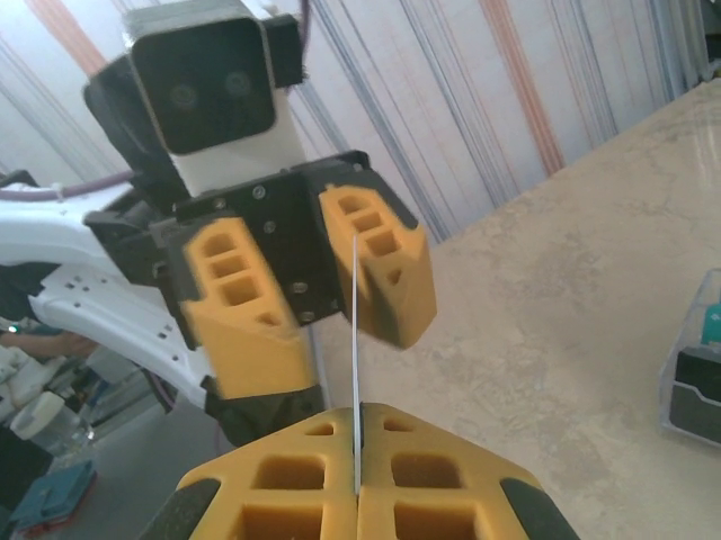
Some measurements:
viewer distance to the spot at 37,138: 61.7 centimetres.
farther from lens, the spot at 540,140 or the spot at 302,276: The spot at 540,140.
the spot at 668,120 depth from viewpoint: 64.4 centimetres.
